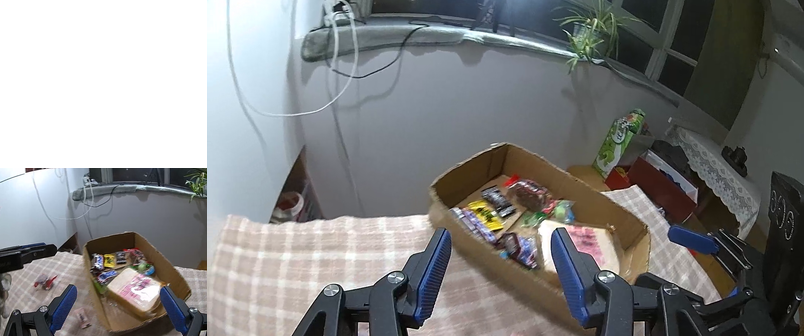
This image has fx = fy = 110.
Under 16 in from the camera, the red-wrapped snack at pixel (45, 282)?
Yes.
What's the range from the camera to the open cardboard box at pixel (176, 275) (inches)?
7.3 in.
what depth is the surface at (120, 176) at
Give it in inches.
44.8 in.
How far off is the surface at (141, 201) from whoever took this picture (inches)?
21.3 in.
